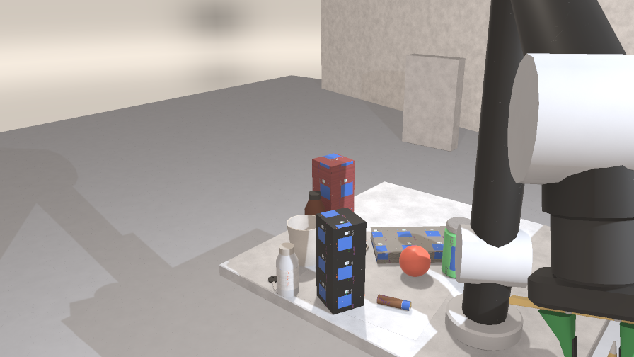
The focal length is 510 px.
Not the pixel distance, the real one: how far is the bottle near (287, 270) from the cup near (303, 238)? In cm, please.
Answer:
11.3 cm.
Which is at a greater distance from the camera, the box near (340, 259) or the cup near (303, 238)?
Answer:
The cup.
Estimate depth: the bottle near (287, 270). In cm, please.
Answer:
101.2 cm.
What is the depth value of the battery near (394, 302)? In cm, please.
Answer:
98.7 cm.
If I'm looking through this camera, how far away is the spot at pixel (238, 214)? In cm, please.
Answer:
288.1 cm.
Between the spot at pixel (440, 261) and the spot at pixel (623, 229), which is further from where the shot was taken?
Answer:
The spot at pixel (440, 261).
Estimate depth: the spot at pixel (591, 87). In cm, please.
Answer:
35.3 cm.
